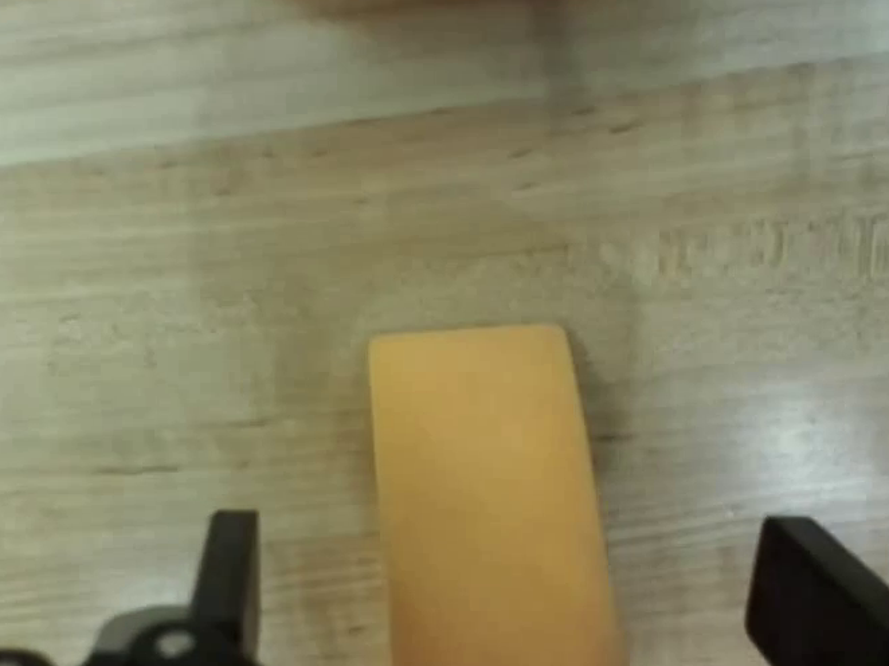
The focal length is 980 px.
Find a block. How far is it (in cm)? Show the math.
Location: (501, 540)
Edge pixels: (381, 561), (606, 544)
Span in the image = √((606 − 381)² + (561 − 544)²) = 226 px
Real span ≈ 3.7 cm
Depth = focal length × real span ÷ span in the image = 980 × 3.7 ÷ 226 = 16.0 cm
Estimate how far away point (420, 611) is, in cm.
15.6
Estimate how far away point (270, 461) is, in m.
0.201
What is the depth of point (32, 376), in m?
0.195
